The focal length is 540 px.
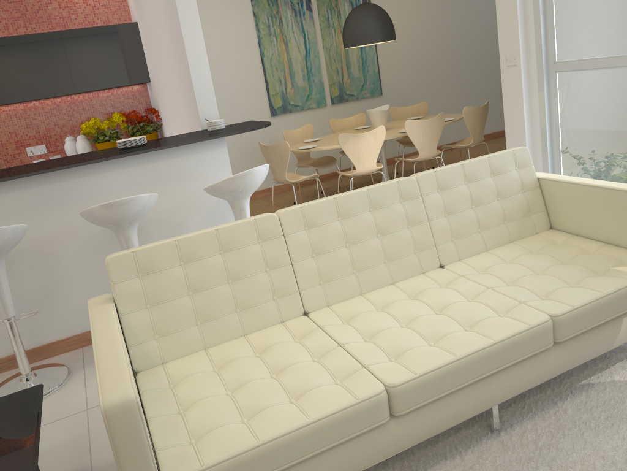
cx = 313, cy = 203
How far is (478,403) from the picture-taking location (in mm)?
2077

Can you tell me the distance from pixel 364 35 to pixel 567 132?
234 cm

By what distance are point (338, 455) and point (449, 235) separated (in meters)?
1.38

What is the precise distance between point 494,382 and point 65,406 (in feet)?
7.36

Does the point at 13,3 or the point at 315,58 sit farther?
the point at 315,58

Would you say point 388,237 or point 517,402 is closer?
point 517,402

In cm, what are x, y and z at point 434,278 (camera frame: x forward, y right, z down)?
(271, 60, 38)

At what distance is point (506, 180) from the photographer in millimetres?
3035

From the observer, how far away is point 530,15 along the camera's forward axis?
185 inches

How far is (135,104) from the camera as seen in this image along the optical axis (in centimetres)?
647

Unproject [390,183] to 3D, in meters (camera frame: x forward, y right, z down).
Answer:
(2.78, 0.40, -0.10)

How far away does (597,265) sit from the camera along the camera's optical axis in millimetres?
2568

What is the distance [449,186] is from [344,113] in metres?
4.88

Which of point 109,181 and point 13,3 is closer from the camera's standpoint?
point 109,181

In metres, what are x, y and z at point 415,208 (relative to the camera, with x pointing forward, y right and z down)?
(2.81, 0.53, 0.02)

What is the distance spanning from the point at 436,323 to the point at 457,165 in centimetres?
100

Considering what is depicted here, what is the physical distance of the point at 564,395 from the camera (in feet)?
7.74

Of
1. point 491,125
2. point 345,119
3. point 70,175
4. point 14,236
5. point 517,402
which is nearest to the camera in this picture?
point 517,402

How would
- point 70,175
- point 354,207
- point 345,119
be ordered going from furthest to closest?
point 345,119 > point 70,175 > point 354,207

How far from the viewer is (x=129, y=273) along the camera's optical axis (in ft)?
7.51

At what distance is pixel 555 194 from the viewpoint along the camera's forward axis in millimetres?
3034

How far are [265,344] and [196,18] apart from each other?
9.42 ft

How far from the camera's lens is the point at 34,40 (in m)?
5.64
